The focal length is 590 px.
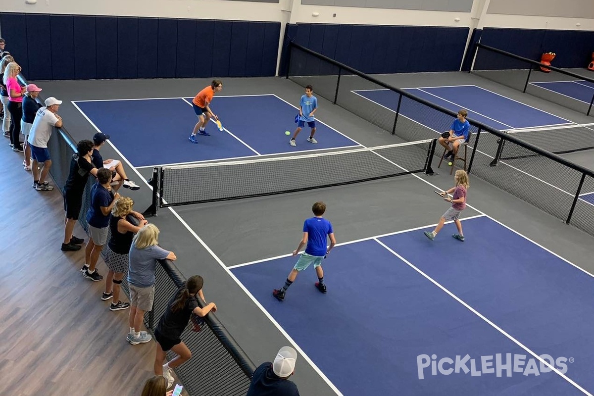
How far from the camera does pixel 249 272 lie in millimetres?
9727

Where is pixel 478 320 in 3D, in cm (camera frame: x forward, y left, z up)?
(937, -286, -193)

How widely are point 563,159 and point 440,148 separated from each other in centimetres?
390

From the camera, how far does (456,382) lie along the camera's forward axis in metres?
8.05

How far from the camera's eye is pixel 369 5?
22969 mm

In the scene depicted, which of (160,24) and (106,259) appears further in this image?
(160,24)

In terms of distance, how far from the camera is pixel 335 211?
40.0ft

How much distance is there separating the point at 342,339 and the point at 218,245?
9.85 ft

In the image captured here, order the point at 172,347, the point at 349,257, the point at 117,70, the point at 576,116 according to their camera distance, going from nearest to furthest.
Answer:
the point at 172,347 < the point at 349,257 < the point at 117,70 < the point at 576,116

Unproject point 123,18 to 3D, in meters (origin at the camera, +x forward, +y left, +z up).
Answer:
(17.92, 5.22, 5.42)

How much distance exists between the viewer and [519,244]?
12055mm

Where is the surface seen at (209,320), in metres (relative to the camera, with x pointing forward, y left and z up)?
(6.17, 0.91, -1.27)

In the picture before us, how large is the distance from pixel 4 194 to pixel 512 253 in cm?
969

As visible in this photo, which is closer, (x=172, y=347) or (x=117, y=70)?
(x=172, y=347)

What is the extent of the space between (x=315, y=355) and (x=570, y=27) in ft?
93.3

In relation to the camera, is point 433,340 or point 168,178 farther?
point 168,178

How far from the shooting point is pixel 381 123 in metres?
18.2

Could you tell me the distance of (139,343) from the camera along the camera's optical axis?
7707 millimetres

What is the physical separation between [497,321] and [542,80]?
20976 mm

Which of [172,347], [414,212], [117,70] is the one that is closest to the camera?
[172,347]

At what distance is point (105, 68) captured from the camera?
1828 cm

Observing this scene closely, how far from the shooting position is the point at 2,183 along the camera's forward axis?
37.1 feet

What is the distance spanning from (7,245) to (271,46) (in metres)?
13.8
